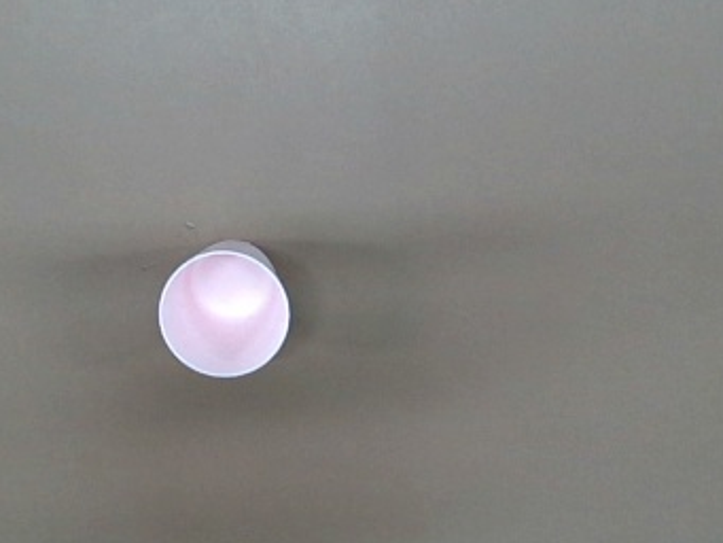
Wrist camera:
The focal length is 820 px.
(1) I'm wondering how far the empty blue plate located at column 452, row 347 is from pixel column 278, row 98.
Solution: no empty blue plate in view
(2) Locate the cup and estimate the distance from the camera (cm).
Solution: column 225, row 308, 54.0cm
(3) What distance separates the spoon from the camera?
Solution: no spoon in view
